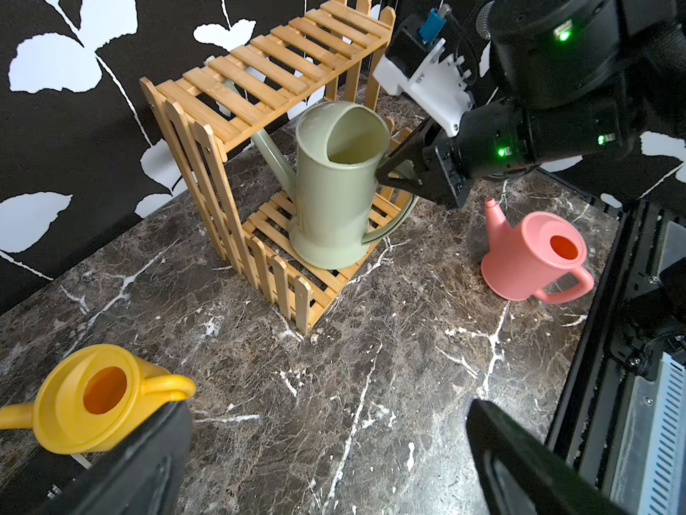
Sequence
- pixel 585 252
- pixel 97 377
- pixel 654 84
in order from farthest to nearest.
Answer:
pixel 585 252
pixel 97 377
pixel 654 84

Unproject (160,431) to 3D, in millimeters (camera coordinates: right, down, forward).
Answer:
(-50, 44, 77)

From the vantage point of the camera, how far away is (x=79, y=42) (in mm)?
318

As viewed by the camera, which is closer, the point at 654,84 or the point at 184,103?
the point at 654,84

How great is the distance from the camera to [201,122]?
0.223 metres

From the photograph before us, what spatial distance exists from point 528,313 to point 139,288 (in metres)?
0.652

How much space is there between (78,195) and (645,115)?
63.0cm

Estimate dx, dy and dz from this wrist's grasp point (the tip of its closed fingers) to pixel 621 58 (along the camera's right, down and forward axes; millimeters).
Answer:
(163, -154, 73)

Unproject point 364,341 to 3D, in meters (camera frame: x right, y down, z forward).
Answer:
(0.032, 0.123, 0.457)

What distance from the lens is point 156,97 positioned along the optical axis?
24.8 cm

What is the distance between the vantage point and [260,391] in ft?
1.331

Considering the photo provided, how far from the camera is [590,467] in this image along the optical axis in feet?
1.371

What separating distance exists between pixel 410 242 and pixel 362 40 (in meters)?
0.321

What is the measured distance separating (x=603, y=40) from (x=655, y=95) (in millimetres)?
50

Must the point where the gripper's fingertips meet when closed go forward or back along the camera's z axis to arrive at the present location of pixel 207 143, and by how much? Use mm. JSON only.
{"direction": "forward", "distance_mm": 139}

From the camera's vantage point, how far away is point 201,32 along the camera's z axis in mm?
422

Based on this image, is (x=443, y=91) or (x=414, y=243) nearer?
(x=443, y=91)

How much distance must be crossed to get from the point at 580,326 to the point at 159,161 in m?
0.774

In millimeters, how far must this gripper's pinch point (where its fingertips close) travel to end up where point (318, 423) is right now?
344

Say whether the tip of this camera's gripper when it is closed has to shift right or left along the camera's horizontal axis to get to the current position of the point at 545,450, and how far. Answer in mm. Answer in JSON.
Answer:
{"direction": "right", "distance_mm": 54}

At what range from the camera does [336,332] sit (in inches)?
18.02

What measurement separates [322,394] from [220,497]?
163 millimetres

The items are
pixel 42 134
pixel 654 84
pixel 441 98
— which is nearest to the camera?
pixel 654 84

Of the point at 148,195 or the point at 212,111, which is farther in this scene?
the point at 148,195

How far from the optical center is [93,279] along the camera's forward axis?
0.445 metres

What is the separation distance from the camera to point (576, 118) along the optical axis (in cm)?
19.7

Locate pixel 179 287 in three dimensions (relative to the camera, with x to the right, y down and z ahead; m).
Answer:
(-0.268, 0.046, 0.458)
